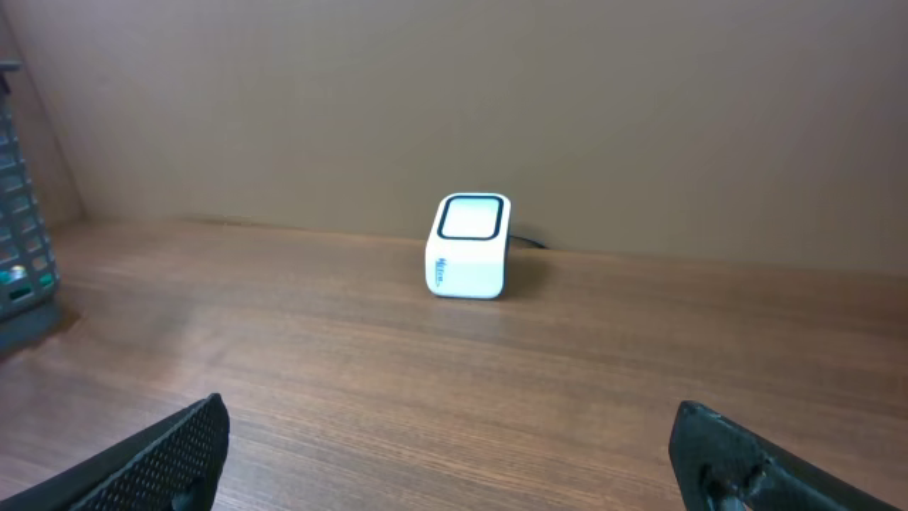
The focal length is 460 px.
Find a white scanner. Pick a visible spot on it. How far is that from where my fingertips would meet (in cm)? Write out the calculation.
Where the fingertips would meet: pixel (448, 423), depth ~ 9.5 cm
White scanner: pixel (471, 227), depth ~ 53.6 cm
Forward = object depth - fingertip depth = 53.6 - 9.5 = 44.1 cm
Right of the fingertips ~ 2.6 cm
Down from the fingertips ~ -6.6 cm
Distance = sqrt(forward**2 + right**2 + down**2) = sqrt(44.1**2 + 2.6**2 + (-6.6)**2) = 44.7 cm
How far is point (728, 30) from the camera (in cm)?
47.3
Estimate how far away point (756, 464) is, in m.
0.069
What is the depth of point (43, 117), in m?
0.852
